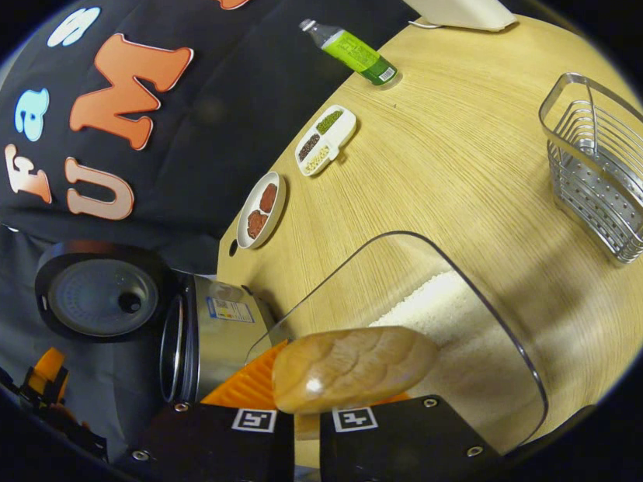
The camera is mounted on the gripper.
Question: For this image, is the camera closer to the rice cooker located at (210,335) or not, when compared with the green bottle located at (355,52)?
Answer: Yep.

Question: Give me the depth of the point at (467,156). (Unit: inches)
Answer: 8.5

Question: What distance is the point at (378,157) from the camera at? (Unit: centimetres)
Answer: 33.4

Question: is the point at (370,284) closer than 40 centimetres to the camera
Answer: Yep.

